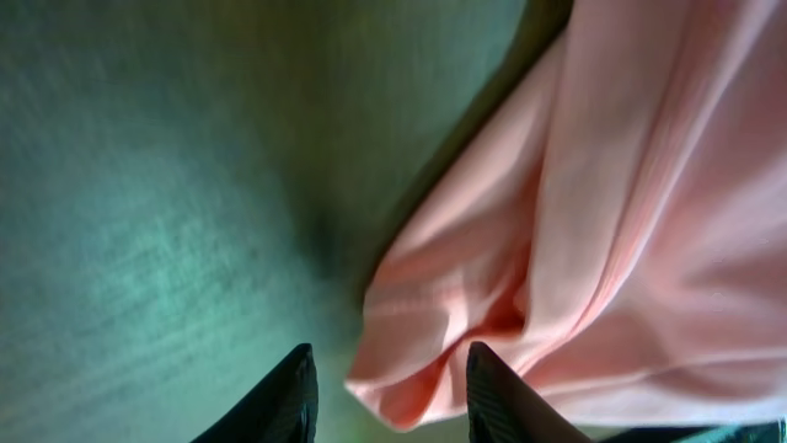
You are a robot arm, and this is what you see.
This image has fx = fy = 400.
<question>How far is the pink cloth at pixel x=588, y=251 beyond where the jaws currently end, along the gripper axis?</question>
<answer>About 0.018 meters</answer>
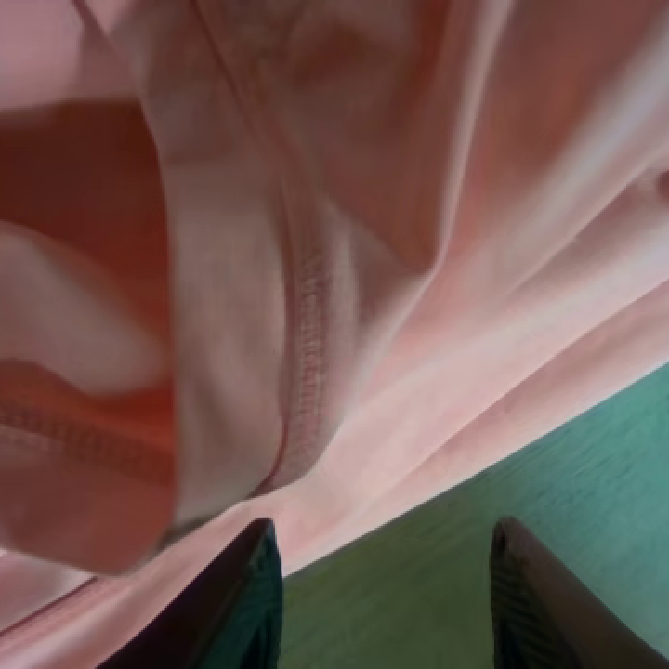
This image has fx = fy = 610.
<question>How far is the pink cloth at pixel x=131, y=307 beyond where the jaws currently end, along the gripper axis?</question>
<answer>About 0.032 meters</answer>
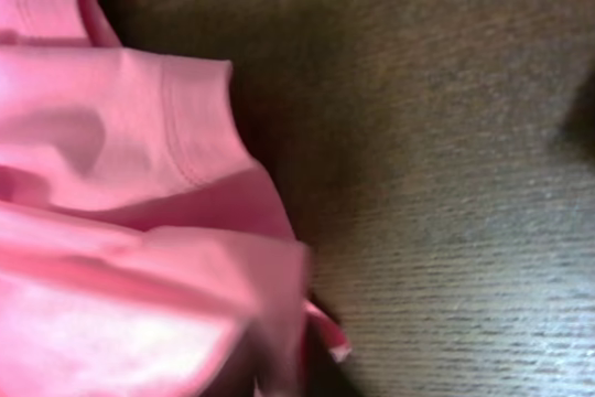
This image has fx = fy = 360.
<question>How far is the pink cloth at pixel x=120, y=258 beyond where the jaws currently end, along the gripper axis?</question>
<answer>About 0.026 meters</answer>
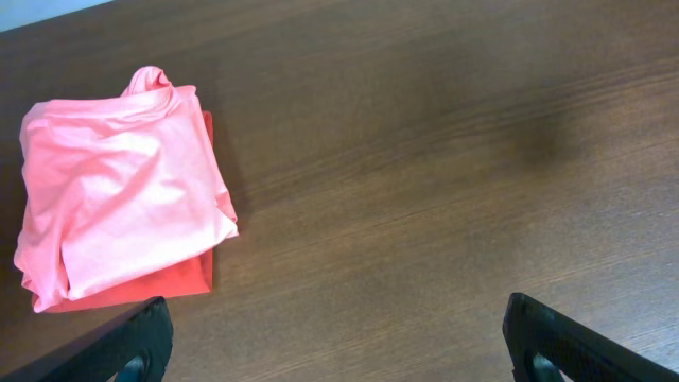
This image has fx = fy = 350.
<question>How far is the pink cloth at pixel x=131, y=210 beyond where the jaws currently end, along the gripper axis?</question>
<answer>About 0.206 meters</answer>
